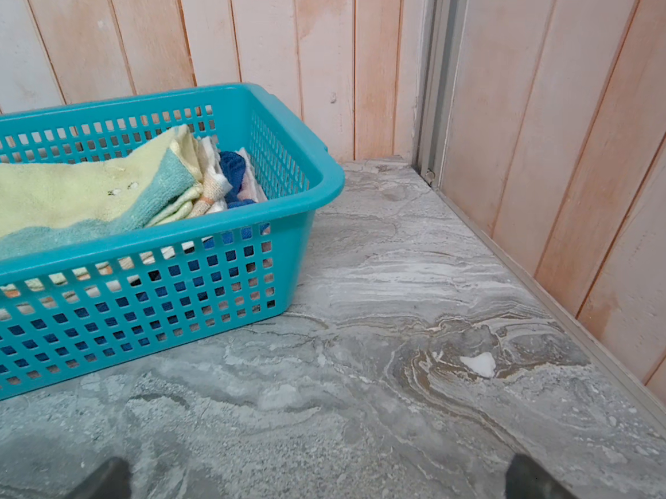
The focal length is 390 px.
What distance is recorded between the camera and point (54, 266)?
0.17 metres

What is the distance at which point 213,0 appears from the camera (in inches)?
15.66

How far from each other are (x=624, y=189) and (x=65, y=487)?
1.308ft

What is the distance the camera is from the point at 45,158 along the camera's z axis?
0.35 meters

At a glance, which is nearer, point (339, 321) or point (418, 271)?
point (339, 321)

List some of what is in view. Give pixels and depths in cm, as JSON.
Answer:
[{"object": "teal basket", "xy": [299, 255], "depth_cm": 24.7}]

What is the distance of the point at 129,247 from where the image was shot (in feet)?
0.58

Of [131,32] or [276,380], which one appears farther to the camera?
[131,32]

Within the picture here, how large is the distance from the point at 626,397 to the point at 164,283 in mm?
277

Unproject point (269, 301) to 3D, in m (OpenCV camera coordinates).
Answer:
(-0.045, 0.034, 0.265)

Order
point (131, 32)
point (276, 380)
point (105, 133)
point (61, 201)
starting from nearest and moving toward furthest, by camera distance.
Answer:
point (276, 380) → point (61, 201) → point (105, 133) → point (131, 32)

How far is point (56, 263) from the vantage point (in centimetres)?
16.7

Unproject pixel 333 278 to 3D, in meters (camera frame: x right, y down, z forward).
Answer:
(-0.001, 0.023, 0.320)

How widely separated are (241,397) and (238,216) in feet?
0.36

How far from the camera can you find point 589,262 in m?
0.33

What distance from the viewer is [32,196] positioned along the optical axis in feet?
0.95

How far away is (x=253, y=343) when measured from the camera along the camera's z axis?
0.27 metres

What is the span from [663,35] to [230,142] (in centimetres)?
35.2
